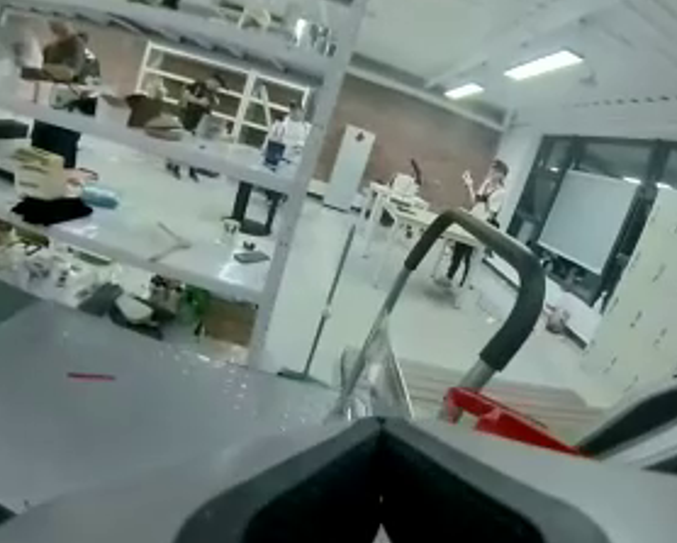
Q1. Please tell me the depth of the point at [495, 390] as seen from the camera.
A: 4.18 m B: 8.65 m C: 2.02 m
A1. C: 2.02 m

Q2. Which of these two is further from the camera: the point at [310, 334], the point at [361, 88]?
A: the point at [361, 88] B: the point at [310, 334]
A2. A: the point at [361, 88]

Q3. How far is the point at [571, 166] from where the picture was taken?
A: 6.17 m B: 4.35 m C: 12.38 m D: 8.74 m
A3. B: 4.35 m

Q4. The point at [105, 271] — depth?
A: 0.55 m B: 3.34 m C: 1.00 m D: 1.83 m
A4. D: 1.83 m

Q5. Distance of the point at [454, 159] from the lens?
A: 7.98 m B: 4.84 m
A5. B: 4.84 m

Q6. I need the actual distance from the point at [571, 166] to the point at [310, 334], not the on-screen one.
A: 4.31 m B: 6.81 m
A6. A: 4.31 m

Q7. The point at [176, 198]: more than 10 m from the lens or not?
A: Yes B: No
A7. B: No

